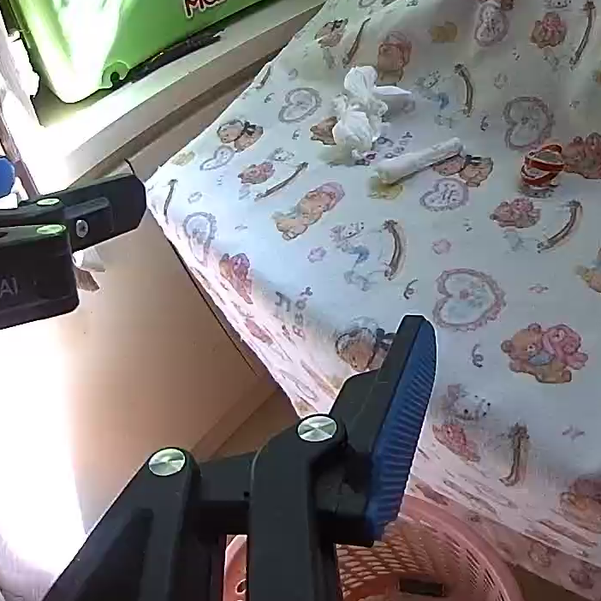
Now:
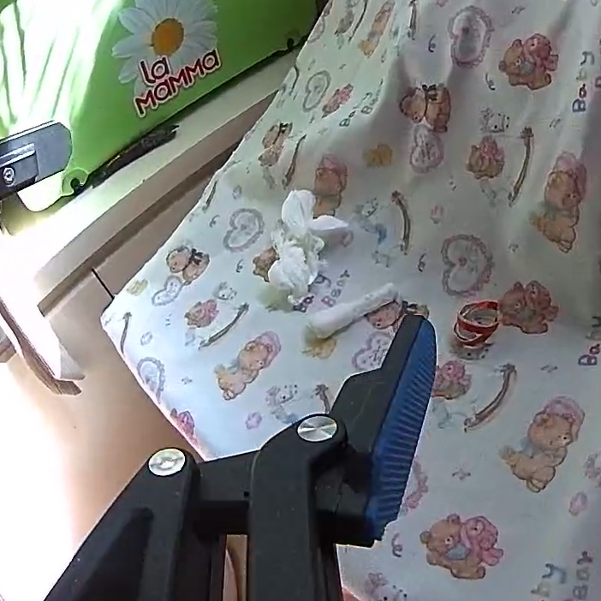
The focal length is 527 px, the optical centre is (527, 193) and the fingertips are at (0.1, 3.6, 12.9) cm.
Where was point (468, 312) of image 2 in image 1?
[537, 152]
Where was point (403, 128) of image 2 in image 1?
[469, 9]
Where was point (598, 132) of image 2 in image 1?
out of view
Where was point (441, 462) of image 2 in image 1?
[517, 279]
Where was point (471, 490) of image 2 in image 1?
[549, 302]
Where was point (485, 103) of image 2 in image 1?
out of view
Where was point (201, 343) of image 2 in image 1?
[257, 196]
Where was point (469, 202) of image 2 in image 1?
[532, 69]
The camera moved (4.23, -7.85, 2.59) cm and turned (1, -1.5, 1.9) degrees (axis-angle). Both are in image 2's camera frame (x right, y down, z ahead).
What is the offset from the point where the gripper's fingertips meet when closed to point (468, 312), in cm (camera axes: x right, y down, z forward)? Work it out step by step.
Same point in image 1: (537, 152)
Lens distortion: small
With the camera's turn undone = (537, 152) rotated by (-1, 1.5, -1.9) degrees = (550, 161)
Parallax in y = 161 - 312 = -151 px
Pixels from centre = 161 - 193 = -32 px
Depth = (focal length * move down - pixels from centre * move ahead) / parallax = (527 * (-7.85) - (-32) * 2.59) / (-151) = (-4136.95 - (-82.88)) / (-151) = -4054.07 / (-151) = 26.8 cm
Right of the camera ~ -3.1 cm
Down from the camera ~ 6.2 cm
Offset = (right, down, depth) - fingertips = (-3.1, 6.2, 26.8) - (0.1, 3.6, 12.9) = (-3.2, 2.6, 13.9) cm
Between the fingers? no
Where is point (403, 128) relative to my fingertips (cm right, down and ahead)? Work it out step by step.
Same point in image 1: (469, 9)
Lens distortion: too large to triangulate
Depth by eye ~ 31.7 cm
Right of the camera ~ -7.6 cm
Down from the camera ~ -4.0 cm
Offset = (right, down, depth) - fingertips = (-7.6, -4.0, 31.7) - (0.1, 3.6, 12.9) = (-7.7, -7.6, 18.8) cm
Between the fingers? no
